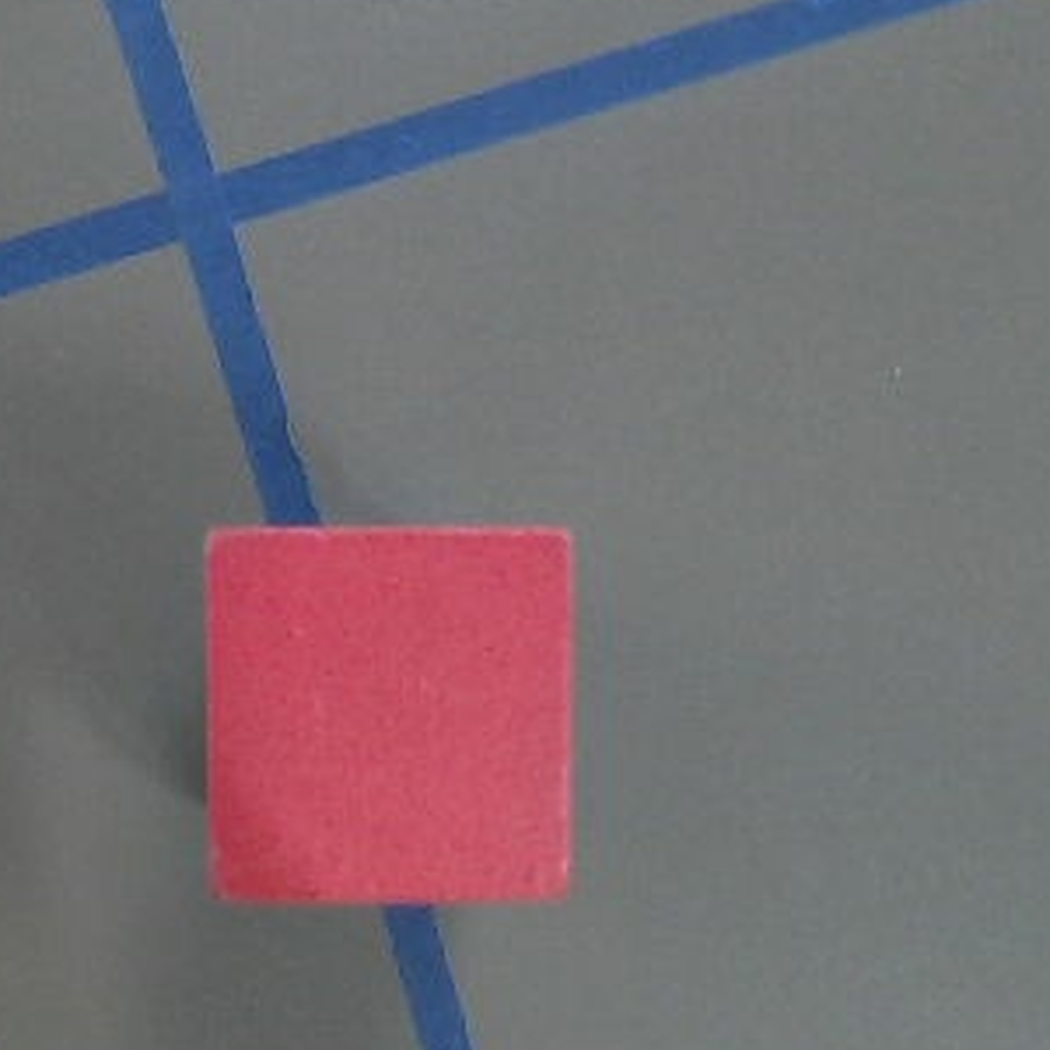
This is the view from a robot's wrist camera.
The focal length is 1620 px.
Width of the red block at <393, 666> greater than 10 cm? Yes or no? No
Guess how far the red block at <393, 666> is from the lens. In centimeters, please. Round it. Maybe 22 cm.
